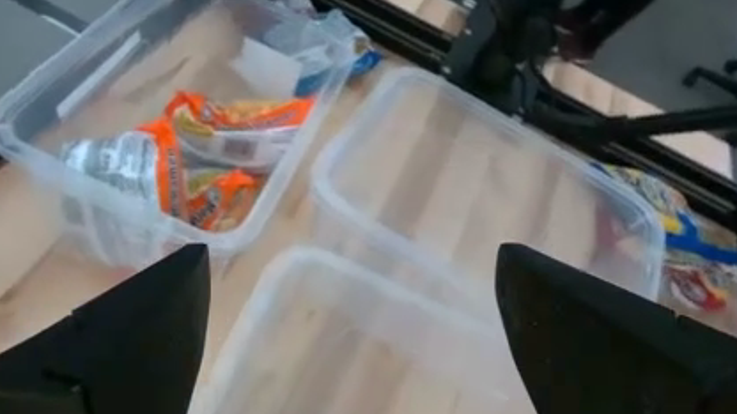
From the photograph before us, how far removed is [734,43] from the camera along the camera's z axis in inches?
124.28

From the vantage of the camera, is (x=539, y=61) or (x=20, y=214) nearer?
(x=20, y=214)

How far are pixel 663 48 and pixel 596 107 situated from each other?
7.823 ft

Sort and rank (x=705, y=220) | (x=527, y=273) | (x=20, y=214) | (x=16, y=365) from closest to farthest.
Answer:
1. (x=16, y=365)
2. (x=527, y=273)
3. (x=20, y=214)
4. (x=705, y=220)

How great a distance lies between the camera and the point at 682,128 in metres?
0.717

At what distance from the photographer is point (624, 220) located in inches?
21.20

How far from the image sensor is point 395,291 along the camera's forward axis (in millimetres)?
382

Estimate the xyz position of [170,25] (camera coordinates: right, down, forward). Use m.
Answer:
(-0.182, -0.167, 0.501)

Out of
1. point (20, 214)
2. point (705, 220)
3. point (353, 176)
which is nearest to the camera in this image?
point (20, 214)

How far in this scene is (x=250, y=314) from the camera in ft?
1.058

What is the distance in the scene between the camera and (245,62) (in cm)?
54.2

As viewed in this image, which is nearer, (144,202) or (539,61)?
(144,202)

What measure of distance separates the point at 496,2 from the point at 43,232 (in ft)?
1.831

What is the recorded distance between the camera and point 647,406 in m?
0.073

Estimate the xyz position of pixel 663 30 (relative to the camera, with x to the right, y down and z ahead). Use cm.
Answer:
(146.2, -88.7, 298.9)

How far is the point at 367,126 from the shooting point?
47.1 cm

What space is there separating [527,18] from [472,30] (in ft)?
0.393

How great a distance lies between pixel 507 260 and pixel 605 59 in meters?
2.803

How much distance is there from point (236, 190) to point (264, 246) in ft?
0.310

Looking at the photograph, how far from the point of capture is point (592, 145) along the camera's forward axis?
2.507 feet

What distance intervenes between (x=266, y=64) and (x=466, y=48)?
0.317m

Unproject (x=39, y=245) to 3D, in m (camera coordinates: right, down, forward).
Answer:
(-0.269, 0.032, 0.442)
